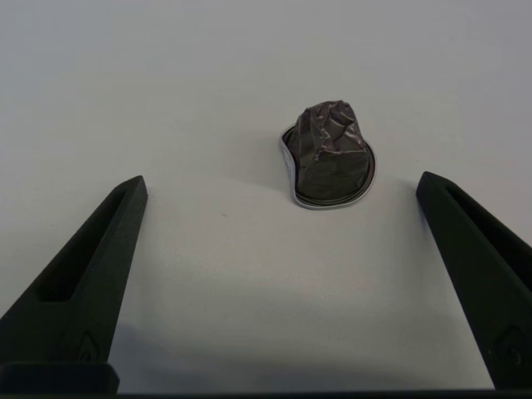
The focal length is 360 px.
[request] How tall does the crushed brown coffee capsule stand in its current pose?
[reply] 1 inch
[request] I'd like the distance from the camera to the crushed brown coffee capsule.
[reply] 4 inches
